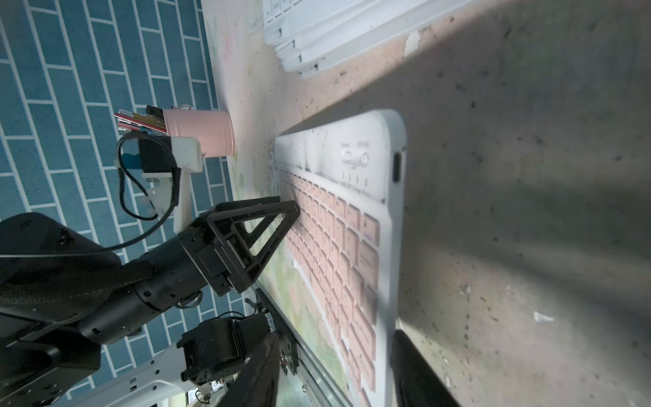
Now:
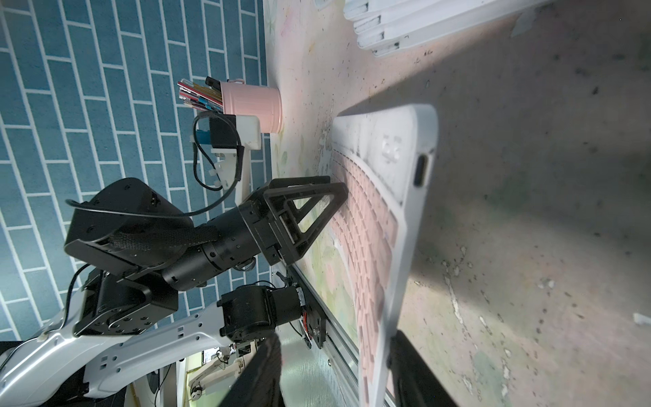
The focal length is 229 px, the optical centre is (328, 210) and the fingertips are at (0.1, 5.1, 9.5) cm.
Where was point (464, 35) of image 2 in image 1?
[368, 56]
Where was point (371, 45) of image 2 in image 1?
[294, 68]
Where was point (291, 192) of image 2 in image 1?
[238, 214]
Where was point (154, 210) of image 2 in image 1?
[62, 250]
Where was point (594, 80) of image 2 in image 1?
[470, 95]
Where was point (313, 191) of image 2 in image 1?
[262, 211]
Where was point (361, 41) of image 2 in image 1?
[285, 64]
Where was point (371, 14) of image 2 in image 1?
[286, 39]
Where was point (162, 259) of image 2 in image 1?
[75, 309]
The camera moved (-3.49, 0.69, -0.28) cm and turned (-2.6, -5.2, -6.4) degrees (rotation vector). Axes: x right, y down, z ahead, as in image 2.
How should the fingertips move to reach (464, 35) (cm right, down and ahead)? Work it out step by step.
Match in image 1: (368, 56)
Lens distortion: small
Corrected for the turn = (368, 56) rotated by (2.6, 5.2, 6.4) degrees = (410, 43)
Parallax in x = 410 - 464 = -54 px
Pixels from centre = 410 - 328 = 82 px
Depth = (focal length * move right - pixels from centre * move ahead) / parallax = (229 * (-3.49) - 82 * (-0.28)) / (-54) = (-799.21 - (-22.96)) / (-54) = -776.25 / (-54) = 14.4 cm
Right of the camera ≈ 8.5 cm
Down from the camera ≈ -10.3 cm
From the fingertips = (right, down, depth) - fingertips = (8.5, -10.3, 14.4) - (0.1, 5.1, 9.5) = (8.4, -15.4, 4.9) cm
Would closing now pinch that exact spot? no
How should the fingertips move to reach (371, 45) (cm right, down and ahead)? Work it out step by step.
Match in image 1: (294, 68)
Lens distortion: small
Corrected for the turn = (294, 68) rotated by (2.6, 5.2, 6.4) degrees = (331, 52)
Parallax in x = 331 - 371 = -40 px
Pixels from centre = 331 - 328 = 3 px
Depth = (focal length * move right - pixels from centre * move ahead) / parallax = (229 * (-3.49) - 3 * (-0.28)) / (-40) = (-799.21 - (-0.84)) / (-40) = -798.37 / (-40) = 20.0 cm
Right of the camera ≈ 3.8 cm
Down from the camera ≈ -13.4 cm
From the fingertips = (right, down, depth) - fingertips = (3.8, -13.4, 20.0) - (0.1, 5.1, 9.5) = (3.7, -18.5, 10.5) cm
Would closing now pinch that exact spot? no
